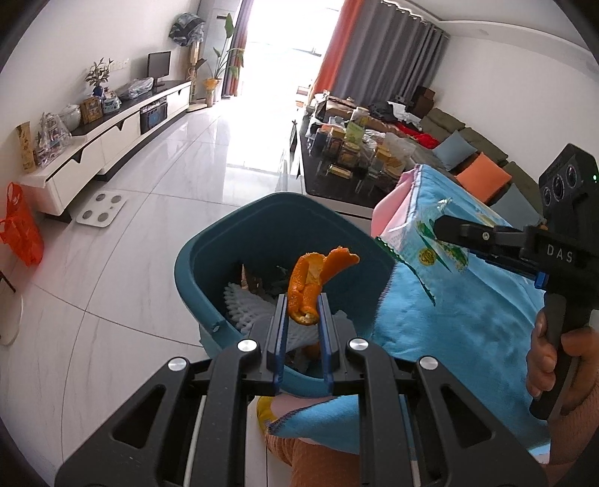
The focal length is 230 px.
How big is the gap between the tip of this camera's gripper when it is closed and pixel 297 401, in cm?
7.8

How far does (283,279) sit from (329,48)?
11.573 feet

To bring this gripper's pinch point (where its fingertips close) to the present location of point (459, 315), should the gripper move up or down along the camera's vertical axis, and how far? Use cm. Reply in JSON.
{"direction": "down", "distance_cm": 2.7}

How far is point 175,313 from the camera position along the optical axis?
2.414 ft

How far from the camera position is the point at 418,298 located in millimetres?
156

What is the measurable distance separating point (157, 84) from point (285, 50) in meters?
2.131

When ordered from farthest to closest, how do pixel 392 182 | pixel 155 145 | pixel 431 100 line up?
pixel 431 100 → pixel 155 145 → pixel 392 182

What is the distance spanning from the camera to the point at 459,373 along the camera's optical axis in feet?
0.376

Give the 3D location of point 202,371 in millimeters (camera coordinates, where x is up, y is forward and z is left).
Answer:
(-46, 67, 35)

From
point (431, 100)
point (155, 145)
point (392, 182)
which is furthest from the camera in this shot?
point (431, 100)

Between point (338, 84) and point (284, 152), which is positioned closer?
point (284, 152)

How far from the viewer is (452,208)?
286 mm

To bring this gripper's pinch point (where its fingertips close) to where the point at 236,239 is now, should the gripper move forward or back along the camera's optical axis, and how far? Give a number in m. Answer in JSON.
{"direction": "forward", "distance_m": 0.140}

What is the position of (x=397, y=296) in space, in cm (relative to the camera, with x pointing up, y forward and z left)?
(-4.0, 15.8, -7.1)

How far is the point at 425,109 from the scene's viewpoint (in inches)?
104.62

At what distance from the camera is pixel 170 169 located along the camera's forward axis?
135.5 centimetres

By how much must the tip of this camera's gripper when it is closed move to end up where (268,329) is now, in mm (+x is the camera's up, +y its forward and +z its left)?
(-1, -42, 13)

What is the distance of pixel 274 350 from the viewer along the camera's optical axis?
77 millimetres

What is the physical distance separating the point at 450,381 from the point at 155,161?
1.838 m

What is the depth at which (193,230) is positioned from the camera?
1050mm

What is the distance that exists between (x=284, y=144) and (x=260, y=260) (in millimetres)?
1979

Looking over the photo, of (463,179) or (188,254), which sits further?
(463,179)

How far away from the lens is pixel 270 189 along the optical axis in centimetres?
148.7

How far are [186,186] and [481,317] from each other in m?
1.476

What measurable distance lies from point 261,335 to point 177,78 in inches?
121.07

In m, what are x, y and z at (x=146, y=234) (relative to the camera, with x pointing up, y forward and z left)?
(0.039, 0.939, 0.747)

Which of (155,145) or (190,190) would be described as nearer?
(190,190)
